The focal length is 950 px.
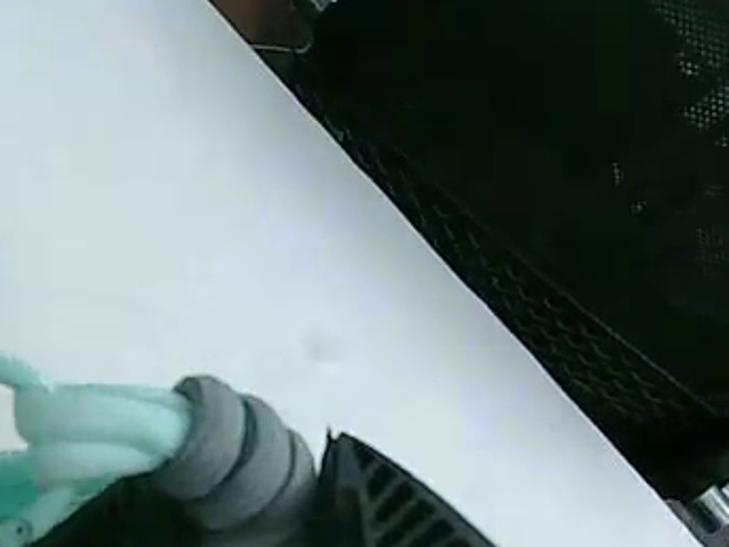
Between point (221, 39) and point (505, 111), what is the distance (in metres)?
0.175

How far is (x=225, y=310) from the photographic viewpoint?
41.8 centimetres

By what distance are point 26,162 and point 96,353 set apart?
0.094 meters

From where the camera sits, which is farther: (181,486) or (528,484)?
(528,484)

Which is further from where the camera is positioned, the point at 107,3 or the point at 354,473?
the point at 107,3

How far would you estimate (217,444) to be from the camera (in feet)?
0.384

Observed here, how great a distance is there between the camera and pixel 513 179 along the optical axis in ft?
1.984

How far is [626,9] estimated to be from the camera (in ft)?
1.652

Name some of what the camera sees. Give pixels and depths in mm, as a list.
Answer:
- grey knot (249, 499): 120 mm

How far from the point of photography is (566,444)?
48.0 centimetres

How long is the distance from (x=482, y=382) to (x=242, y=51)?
215 millimetres

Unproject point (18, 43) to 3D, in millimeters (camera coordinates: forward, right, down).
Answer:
(439, -160, -106)

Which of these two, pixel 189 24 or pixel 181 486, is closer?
pixel 181 486

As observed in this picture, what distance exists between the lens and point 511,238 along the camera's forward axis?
63.7 cm

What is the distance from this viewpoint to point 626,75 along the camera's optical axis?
20.53 inches

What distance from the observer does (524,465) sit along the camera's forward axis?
0.460 meters

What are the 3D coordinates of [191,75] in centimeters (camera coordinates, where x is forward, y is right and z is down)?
(48.4, -8.7, -10.0)

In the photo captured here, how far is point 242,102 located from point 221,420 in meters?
0.391
